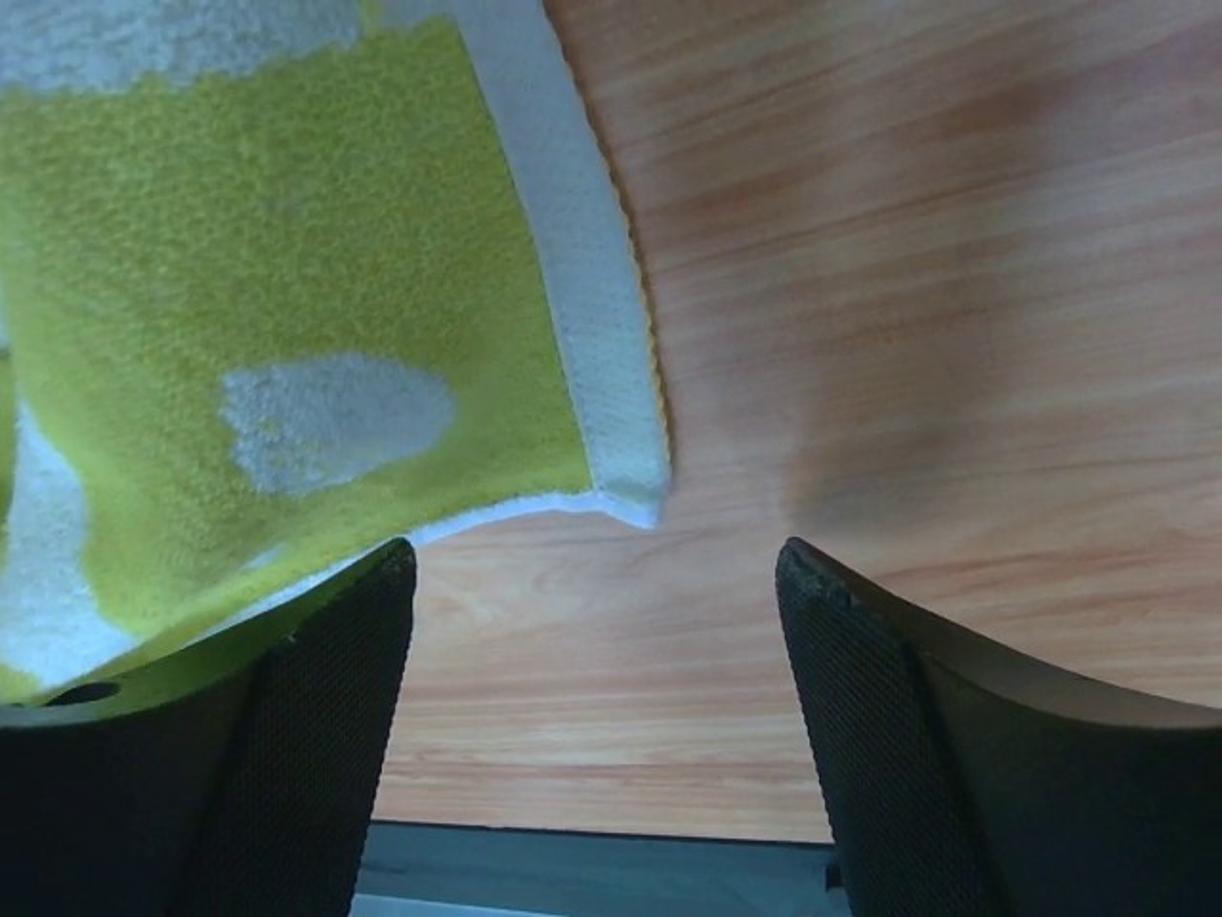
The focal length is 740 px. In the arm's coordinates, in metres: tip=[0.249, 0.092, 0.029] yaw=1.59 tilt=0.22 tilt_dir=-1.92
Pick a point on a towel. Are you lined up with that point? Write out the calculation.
Towel: at (325, 306)
Spot straight below the gripper: (609, 512)
Error right in the picture ≈ -0.043 m
Error up in the picture ≈ 0.056 m
Picture right, in the arm's axes = (cos(yaw), sin(yaw)) = (cos(1.59), sin(1.59)) = (-0.019, 1.000)
Picture up, in the arm's axes = (-sin(yaw), cos(yaw)) = (-1.000, -0.019)
Move = error right · picture right + error up · picture up = -0.043 · (-0.019, 1.000) + 0.056 · (-1.000, -0.019) = (-0.055, -0.044) m
New position = tip + move = (0.249, 0.092) + (-0.055, -0.044) = (0.194, 0.048) m
Distance to move = √((-0.055)² + (-0.044)²) = 0.070 m
Lined up (within 0.02 m)? 0.070 ≥ 0.02, so no
